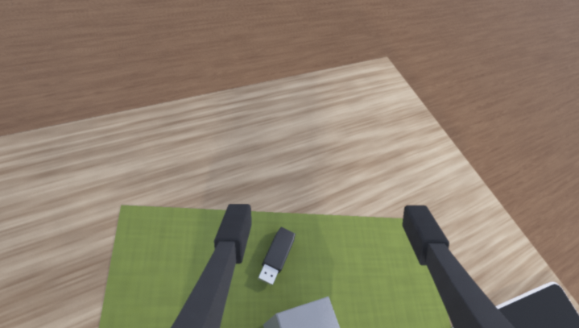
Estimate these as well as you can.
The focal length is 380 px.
| spatial distance the phone located at (547, 321) to the USB stick located at (276, 255) | 25.6 centimeters |
| farther object (the spot at pixel (493, 109) | the USB stick located at (276, 255)) | the spot at pixel (493, 109) |
| distance from camera to the phone located at (547, 321) | 34.2 centimeters |
| the spot at pixel (403, 29) range from camera | 170.4 centimeters |
| the spot at pixel (338, 18) camera distance | 161.5 centimeters |
| depth to the spot at pixel (227, 15) | 143.5 centimeters |
| the spot at pixel (227, 15) / the spot at pixel (310, 321) distance | 137.4 centimeters |
